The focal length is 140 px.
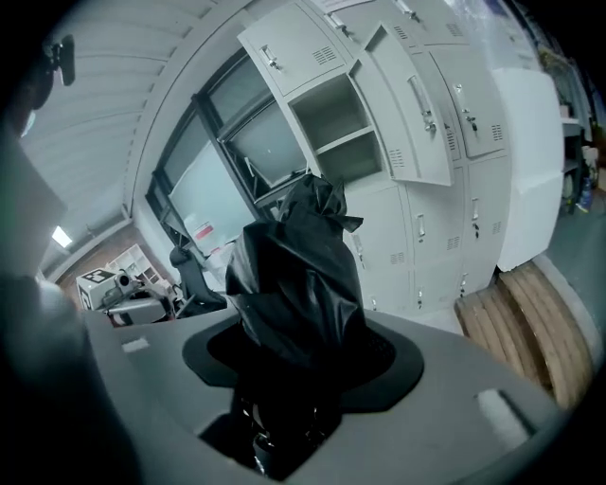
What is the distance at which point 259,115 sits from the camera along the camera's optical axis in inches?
45.19

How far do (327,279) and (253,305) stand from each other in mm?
46

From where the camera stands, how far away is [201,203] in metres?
1.875

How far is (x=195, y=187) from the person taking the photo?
1.785 meters

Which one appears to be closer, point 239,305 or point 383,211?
point 239,305

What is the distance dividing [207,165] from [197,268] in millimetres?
1339

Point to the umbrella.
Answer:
[298,285]

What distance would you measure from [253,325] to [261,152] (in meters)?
1.685

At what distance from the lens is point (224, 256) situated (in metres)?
1.314

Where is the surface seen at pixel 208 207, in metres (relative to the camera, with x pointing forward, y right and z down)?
(1.863, -1.396, -0.452)

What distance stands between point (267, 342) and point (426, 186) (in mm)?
651

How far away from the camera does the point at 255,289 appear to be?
0.078 metres

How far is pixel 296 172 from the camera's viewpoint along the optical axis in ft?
4.598

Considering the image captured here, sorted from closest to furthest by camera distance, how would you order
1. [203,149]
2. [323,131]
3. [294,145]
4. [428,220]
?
[428,220] < [323,131] < [294,145] < [203,149]

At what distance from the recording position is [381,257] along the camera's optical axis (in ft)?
2.067

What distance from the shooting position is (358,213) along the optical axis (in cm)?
56.3

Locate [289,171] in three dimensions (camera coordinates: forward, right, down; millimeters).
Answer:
(1433, -151, -707)

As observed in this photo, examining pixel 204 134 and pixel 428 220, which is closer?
pixel 428 220
